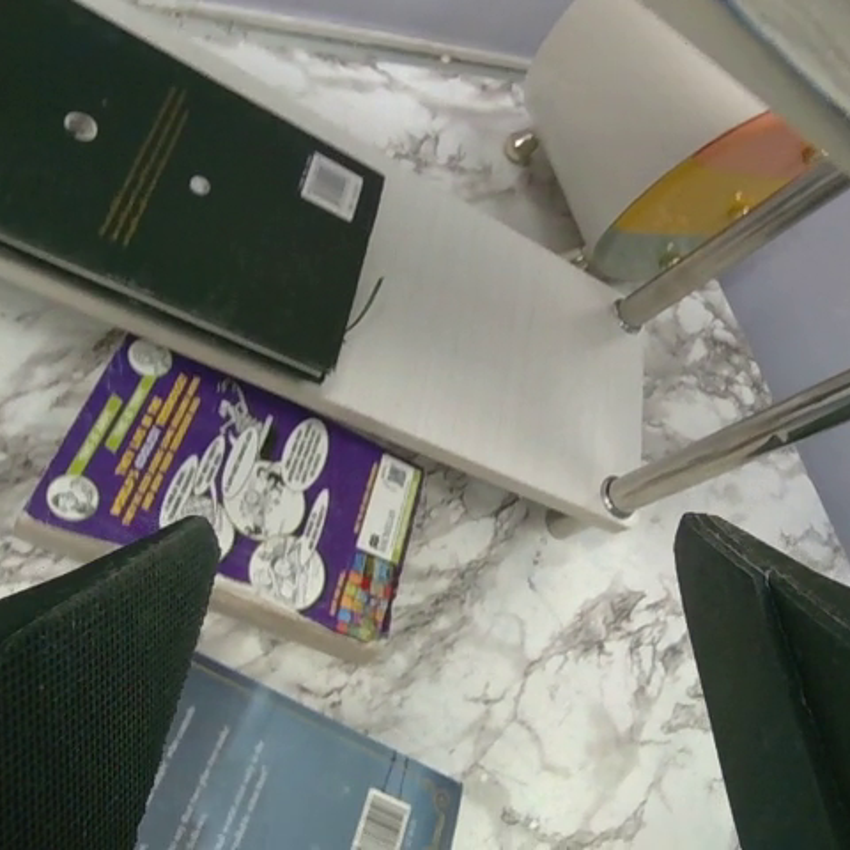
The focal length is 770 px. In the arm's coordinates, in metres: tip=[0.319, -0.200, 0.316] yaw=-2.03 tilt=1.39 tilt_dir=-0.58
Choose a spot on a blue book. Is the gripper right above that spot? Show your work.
Blue book: pixel (273, 780)
Going straight down, the gripper lands at: (128, 712)
Error right in the picture ≈ 0.049 m
Error up in the picture ≈ -0.032 m
Picture right, in the arm's axes = (cos(yaw), sin(yaw)) = (cos(-2.03), sin(-2.03)) = (-0.443, -0.896)
Picture up, in the arm's axes = (-sin(yaw), cos(yaw)) = (0.896, -0.443)
Move = error right × picture right + error up × picture up = 0.049 × (-0.443, -0.896) + (-0.032) × (0.896, -0.443) = (-0.050, -0.030) m
Target = tip + move = (0.319, -0.200) + (-0.050, -0.030) = (0.269, -0.230) m
Length of the move = √((-0.050)² + (-0.030)²) = 0.058 m
Lined up (within 0.02 m)? 0.058 ≥ 0.02, so no
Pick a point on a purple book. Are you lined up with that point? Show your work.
Purple book: pixel (185, 443)
Going straight down, the gripper lands at: (128, 712)
Error right in the picture ≈ -0.002 m
Error up in the picture ≈ 0.136 m
Picture right, in the arm's axes = (cos(yaw), sin(yaw)) = (cos(-2.03), sin(-2.03)) = (-0.443, -0.896)
Picture up, in the arm's axes = (-sin(yaw), cos(yaw)) = (0.896, -0.443)
Move = error right × picture right + error up × picture up = -0.002 × (-0.443, -0.896) + 0.136 × (0.896, -0.443) = (0.123, -0.058) m
Target = tip + move = (0.319, -0.200) + (0.123, -0.058) = (0.442, -0.258) m
Length of the move = √(0.123² + (-0.058)²) = 0.136 m
Lined up (within 0.02 m)? 0.136 ≥ 0.02, so no
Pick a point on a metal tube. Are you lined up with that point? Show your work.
Metal tube: pixel (820, 185)
Going straight down, the gripper lands at: (128, 712)
Error right in the picture ≈ 0.295 m
Error up in the picture ≈ 0.297 m
Picture right, in the arm's axes = (cos(yaw), sin(yaw)) = (cos(-2.03), sin(-2.03)) = (-0.443, -0.896)
Picture up, in the arm's axes = (-sin(yaw), cos(yaw)) = (0.896, -0.443)
Move = error right × picture right + error up × picture up = 0.295 × (-0.443, -0.896) + 0.297 × (0.896, -0.443) = (0.135, -0.396) m
Target = tip + move = (0.319, -0.200) + (0.135, -0.396) = (0.454, -0.596) m
Length of the move = √(0.135² + (-0.396)²) = 0.418 m
Lined up (within 0.02 m)? 0.418 ≥ 0.02, so no
